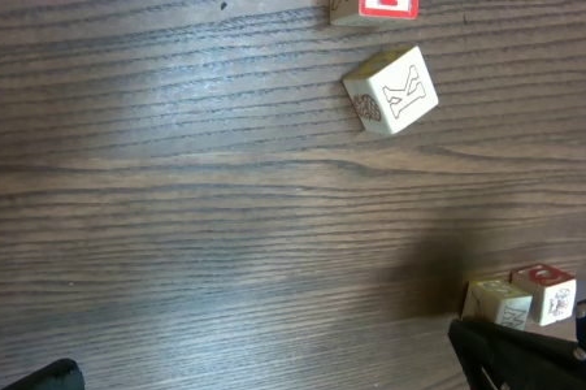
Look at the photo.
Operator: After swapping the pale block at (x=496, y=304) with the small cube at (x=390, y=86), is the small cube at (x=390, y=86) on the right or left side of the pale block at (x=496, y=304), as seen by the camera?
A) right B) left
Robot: A
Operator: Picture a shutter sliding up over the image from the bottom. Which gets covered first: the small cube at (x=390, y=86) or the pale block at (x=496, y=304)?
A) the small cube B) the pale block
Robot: B
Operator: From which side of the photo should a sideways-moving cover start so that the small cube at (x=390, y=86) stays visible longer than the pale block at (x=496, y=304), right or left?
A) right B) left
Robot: A
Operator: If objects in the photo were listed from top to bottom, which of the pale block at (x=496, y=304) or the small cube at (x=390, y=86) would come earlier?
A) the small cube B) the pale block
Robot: A
